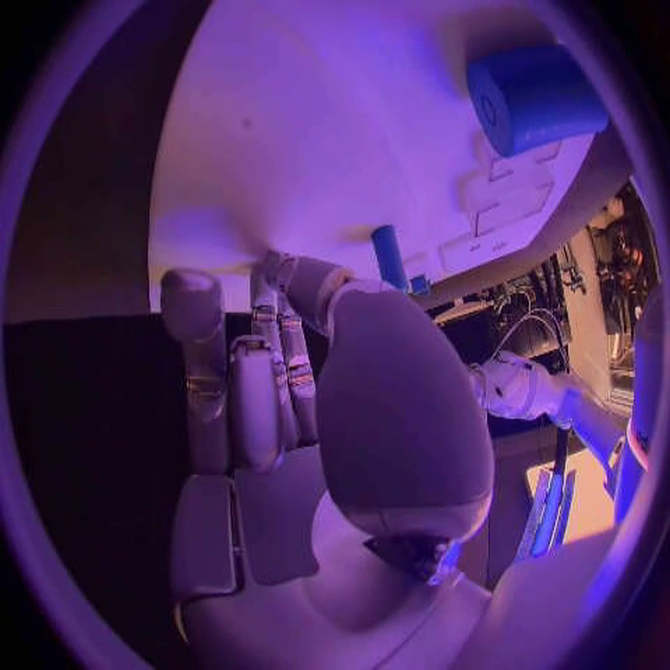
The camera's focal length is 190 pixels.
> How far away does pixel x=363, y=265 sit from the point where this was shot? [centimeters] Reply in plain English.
From the look of it, pixel x=363, y=265 is 18.8 centimetres from the camera.
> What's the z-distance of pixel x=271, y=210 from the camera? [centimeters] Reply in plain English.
The camera sees pixel x=271, y=210 at a depth of 9.2 centimetres.
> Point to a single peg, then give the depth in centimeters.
x=391, y=256, 10.9 centimetres
